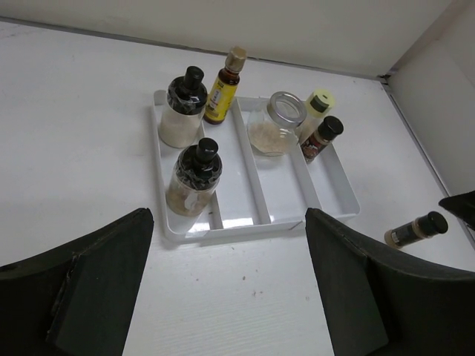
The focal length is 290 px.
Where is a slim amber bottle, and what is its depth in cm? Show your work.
Location: (221, 94)
Endpoints: (215, 82), (236, 89)
Apparent size = sqrt((236 - 215)**2 + (89 - 82)**2) = 22 px
True size ~ 3.5 cm
Depth = focal length * true size / apparent size = 290 * 3.5 / 22 = 46.1 cm
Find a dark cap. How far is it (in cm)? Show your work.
Location: (433, 224)
Endpoints: (428, 215), (437, 233)
Apparent size = sqrt((437 - 428)**2 + (233 - 215)**2) = 20 px
True size ~ 3.3 cm
Depth = focal length * true size / apparent size = 290 * 3.3 / 20 = 47.9 cm
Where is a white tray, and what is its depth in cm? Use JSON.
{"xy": [264, 194], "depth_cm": 51.2}
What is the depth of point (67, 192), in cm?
40.2
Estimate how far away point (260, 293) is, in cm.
43.0
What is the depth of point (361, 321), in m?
0.09
